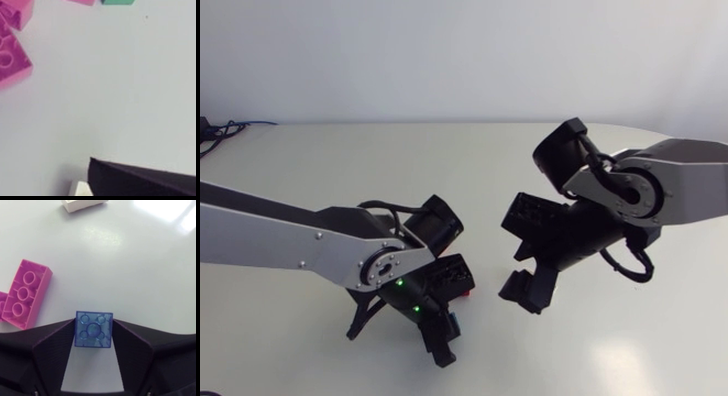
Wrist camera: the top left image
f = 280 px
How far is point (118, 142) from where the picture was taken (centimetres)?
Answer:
22.0 centimetres
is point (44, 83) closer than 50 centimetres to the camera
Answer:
yes
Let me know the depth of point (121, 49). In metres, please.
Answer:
0.243 metres
